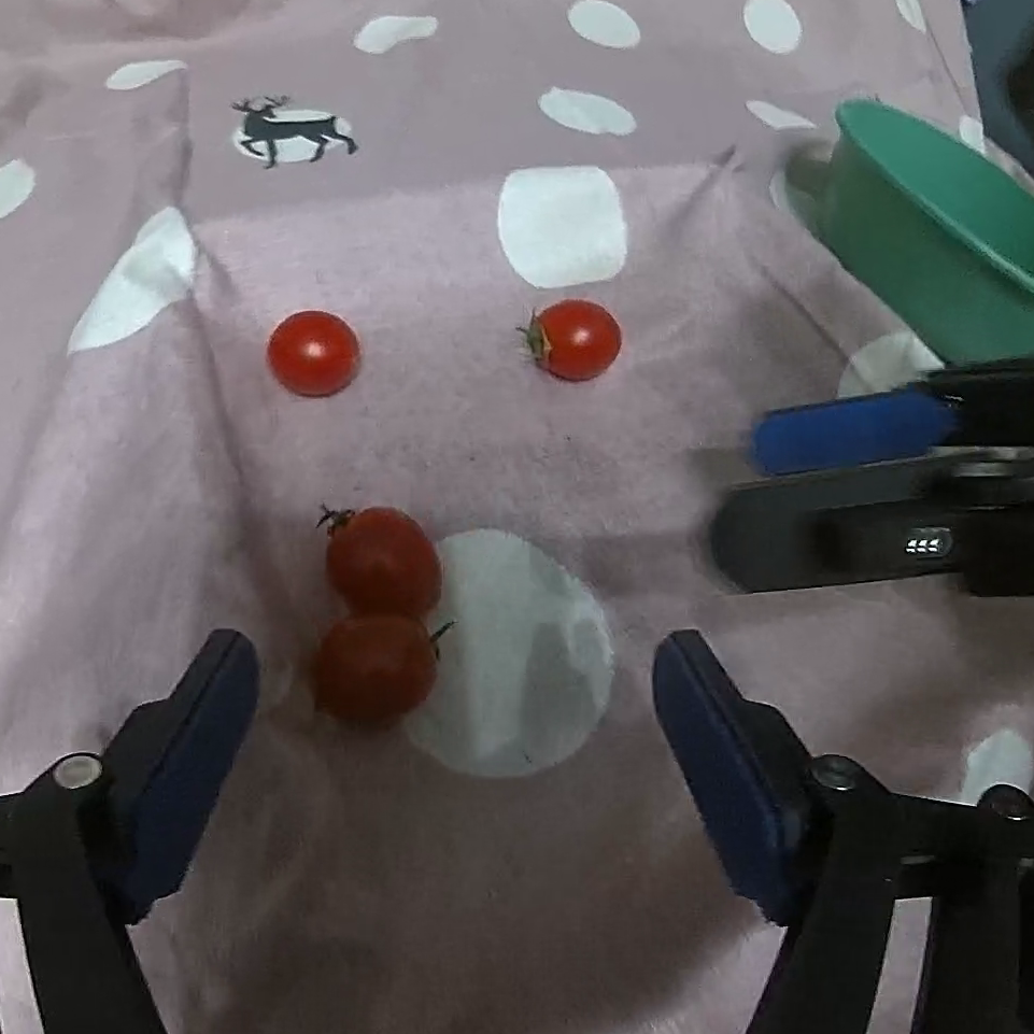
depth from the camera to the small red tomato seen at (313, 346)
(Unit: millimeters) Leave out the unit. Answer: 208
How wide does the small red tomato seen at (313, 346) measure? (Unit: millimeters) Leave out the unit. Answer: 30
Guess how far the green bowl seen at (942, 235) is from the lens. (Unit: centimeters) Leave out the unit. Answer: 23.1
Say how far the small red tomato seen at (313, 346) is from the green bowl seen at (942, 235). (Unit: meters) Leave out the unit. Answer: 0.278
